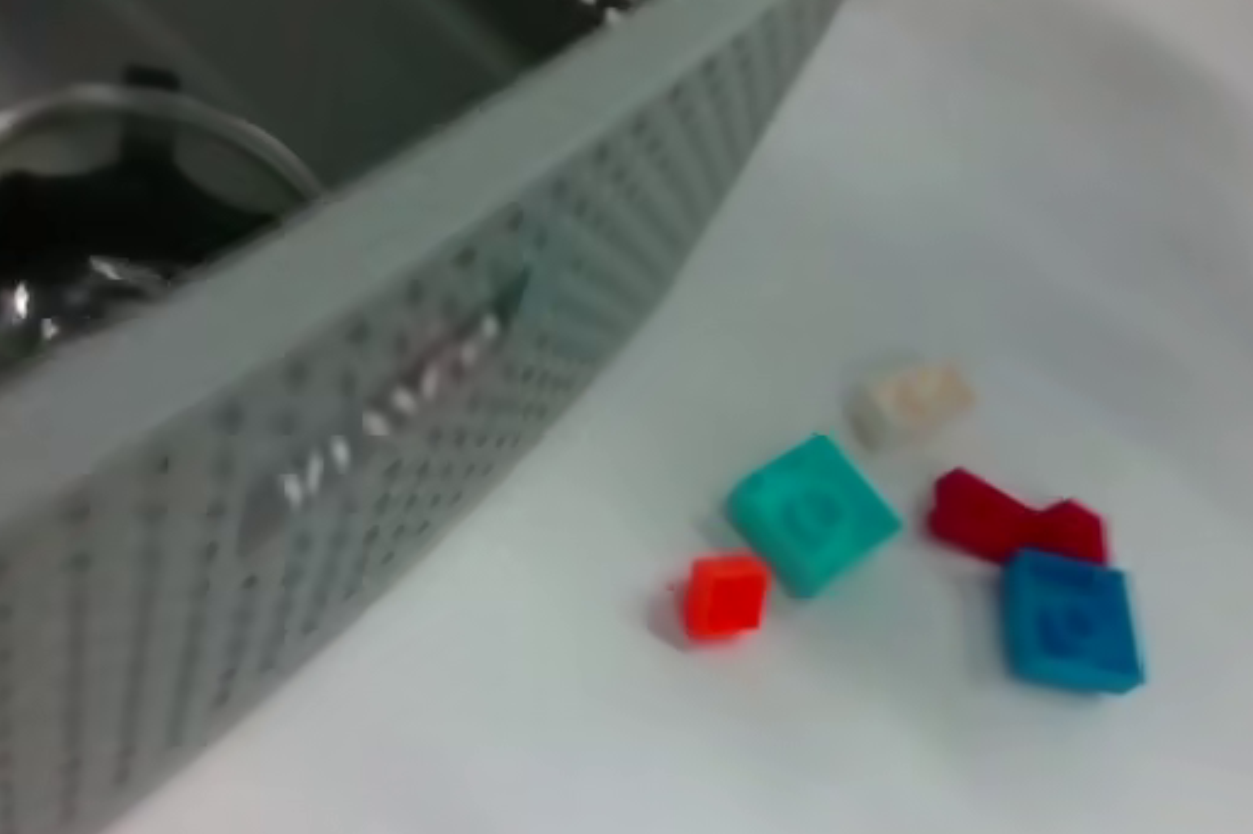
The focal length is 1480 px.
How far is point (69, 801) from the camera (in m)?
0.227
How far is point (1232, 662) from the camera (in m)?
0.395
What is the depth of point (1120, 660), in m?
0.370
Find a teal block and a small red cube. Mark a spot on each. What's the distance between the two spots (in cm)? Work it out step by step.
Teal block: at (811, 516), depth ≈ 35.5 cm
Small red cube: at (726, 594), depth ≈ 33.3 cm
Offset in the image plane ≈ 2.8 cm
Depth offset = 35.5 - 33.3 = 2.2 cm
Total distance = √(offset in the image plane² + depth offset²) = √(2.8² + 2.2²) = 3.6 cm
